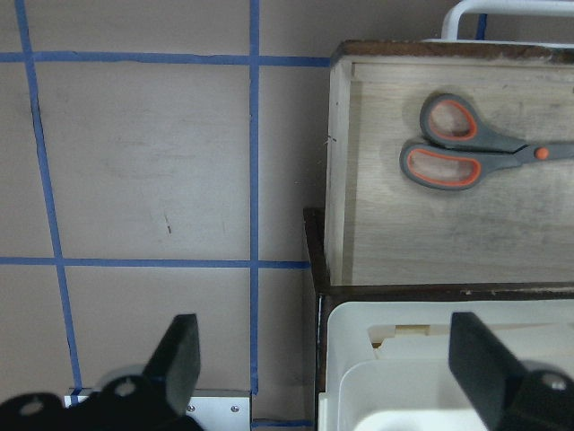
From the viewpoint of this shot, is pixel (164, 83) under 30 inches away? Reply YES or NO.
YES.
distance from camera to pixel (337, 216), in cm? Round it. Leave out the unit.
34
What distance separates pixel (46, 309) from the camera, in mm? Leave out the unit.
533
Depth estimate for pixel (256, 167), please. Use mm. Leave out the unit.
481
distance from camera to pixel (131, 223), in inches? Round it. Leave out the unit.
20
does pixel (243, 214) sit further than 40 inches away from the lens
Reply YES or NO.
NO.
